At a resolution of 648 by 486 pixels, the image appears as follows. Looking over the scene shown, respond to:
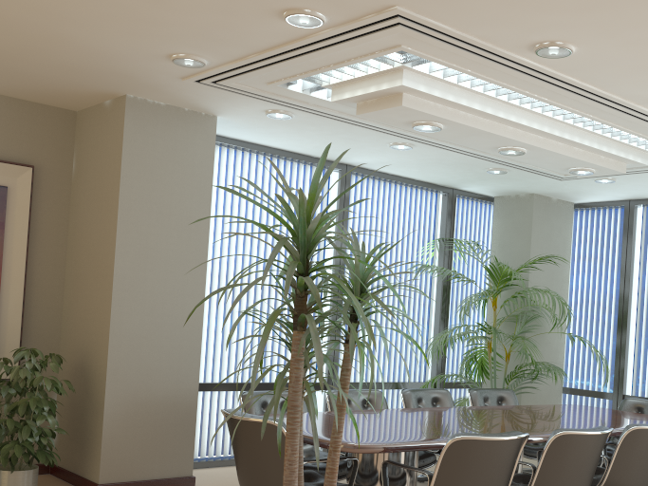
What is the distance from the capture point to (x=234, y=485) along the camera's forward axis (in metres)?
6.93

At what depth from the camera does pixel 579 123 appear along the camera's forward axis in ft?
21.0

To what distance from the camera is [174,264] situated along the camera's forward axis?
6.76m

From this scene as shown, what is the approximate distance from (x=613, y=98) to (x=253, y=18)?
8.04ft

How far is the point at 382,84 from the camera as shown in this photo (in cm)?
546

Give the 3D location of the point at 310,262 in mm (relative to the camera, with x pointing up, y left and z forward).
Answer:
(-68, 44, 2872)

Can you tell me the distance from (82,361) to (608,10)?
15.5ft

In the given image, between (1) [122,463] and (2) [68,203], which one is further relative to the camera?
(2) [68,203]

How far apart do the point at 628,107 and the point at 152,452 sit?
4393 mm

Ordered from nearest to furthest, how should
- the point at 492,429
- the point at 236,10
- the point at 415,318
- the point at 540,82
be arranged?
the point at 236,10 < the point at 540,82 < the point at 492,429 < the point at 415,318

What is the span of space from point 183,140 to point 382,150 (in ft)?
6.45

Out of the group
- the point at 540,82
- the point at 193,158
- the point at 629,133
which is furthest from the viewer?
the point at 193,158

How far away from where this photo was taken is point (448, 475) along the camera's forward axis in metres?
4.60

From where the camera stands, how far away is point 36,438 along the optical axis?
20.0 feet

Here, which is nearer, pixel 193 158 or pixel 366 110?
pixel 366 110

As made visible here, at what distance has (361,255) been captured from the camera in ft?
9.62

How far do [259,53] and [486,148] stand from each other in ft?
7.08

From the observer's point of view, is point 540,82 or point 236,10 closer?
point 236,10

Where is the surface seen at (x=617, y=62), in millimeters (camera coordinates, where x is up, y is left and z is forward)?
(1045, -1697, 4832)

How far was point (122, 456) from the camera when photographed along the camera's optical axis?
6434 millimetres

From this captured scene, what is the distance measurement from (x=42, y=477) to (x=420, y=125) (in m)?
4.14

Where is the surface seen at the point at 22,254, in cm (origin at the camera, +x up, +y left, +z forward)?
(-10, 242, 692)

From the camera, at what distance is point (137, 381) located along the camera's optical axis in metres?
6.53
